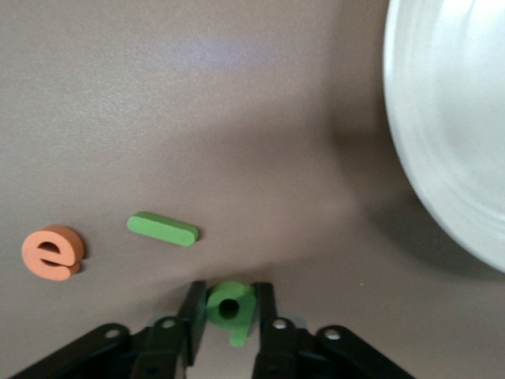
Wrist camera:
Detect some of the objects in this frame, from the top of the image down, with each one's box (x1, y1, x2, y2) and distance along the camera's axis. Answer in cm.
white plate: [384, 0, 505, 272], 12.6 cm
green foam stick: [127, 212, 199, 246], 14.2 cm
green foam stick: [207, 281, 256, 347], 15.6 cm

